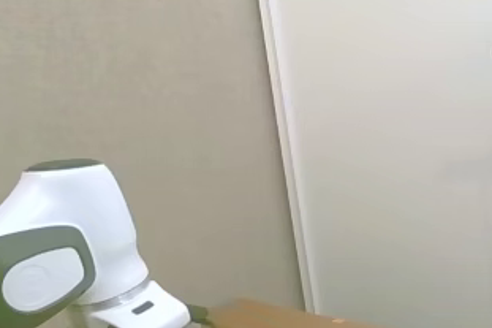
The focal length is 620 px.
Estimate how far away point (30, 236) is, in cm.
52.3
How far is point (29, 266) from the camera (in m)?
0.52
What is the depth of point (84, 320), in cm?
60.2
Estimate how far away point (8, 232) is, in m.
0.52
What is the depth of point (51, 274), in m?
0.53
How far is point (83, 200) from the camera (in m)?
0.57
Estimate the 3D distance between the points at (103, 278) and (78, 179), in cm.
9.5
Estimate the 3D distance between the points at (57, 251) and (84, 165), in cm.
8.8
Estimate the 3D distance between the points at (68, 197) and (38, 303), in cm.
9.8
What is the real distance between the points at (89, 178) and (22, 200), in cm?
5.9
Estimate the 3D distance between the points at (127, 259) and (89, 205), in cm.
6.6
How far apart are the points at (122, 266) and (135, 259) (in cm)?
1.9
